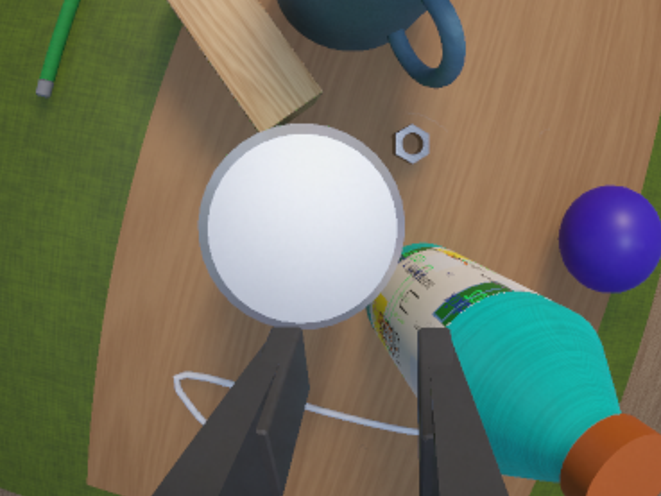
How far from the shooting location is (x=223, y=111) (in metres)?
0.27

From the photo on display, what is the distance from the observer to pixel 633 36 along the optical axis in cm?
28.5

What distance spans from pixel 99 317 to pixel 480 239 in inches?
9.32

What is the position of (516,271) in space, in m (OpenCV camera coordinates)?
(0.118, 0.015, 0.302)

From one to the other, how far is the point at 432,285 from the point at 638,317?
21.9 cm

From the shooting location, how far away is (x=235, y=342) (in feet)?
0.95

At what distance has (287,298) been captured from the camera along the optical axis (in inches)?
6.89

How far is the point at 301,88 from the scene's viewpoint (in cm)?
22.0

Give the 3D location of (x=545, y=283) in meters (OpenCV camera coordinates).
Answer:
(0.140, 0.025, 0.306)

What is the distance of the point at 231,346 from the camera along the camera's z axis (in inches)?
11.39

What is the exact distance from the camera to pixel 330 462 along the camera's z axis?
31.0 centimetres

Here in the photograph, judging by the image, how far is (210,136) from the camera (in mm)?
268

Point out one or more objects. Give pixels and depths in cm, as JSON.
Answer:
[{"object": "block", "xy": [237, 34], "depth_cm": 21.3}, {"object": "can", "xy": [301, 226], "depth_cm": 17.2}, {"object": "pen", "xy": [63, 27], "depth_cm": 24.0}, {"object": "bottle", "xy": [527, 382], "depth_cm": 13.6}, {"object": "ball", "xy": [611, 239], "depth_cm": 24.2}, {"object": "nut", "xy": [421, 140], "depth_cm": 27.4}]
